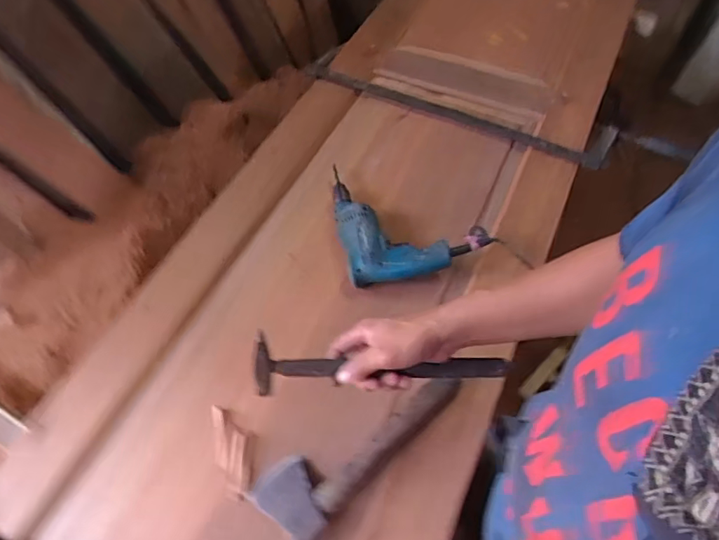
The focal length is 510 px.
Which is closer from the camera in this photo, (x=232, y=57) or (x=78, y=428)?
(x=78, y=428)

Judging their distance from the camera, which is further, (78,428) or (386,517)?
(78,428)

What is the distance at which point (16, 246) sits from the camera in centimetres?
100.9

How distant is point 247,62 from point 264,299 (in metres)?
1.034

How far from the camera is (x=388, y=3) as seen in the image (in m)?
1.268

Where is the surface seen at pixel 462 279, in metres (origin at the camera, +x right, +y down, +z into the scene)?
(0.175, 0.016, 0.863)

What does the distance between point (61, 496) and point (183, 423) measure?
17.5 centimetres

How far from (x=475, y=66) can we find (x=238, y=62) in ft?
2.540

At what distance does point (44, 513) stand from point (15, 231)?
0.601 m

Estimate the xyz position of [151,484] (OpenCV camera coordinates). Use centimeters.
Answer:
(-29.1, 29.9, 70.8)

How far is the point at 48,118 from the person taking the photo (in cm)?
106.2

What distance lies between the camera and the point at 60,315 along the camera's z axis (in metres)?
0.919

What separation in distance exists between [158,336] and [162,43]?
887mm

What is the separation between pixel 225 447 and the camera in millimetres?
714

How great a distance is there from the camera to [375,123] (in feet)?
3.419

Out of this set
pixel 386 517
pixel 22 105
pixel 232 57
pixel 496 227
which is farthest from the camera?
pixel 232 57

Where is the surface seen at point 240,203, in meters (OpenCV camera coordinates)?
(-0.217, -0.122, 0.923)

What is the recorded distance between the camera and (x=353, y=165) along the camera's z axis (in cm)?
96.1

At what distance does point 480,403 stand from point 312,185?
0.500 m

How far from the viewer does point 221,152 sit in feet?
3.956

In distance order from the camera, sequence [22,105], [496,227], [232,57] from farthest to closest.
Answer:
[232,57], [22,105], [496,227]

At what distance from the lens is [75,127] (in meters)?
1.107

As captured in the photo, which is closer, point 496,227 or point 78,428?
point 78,428
